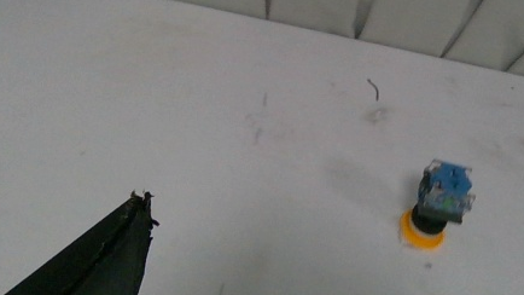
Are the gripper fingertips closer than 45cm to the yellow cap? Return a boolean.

True

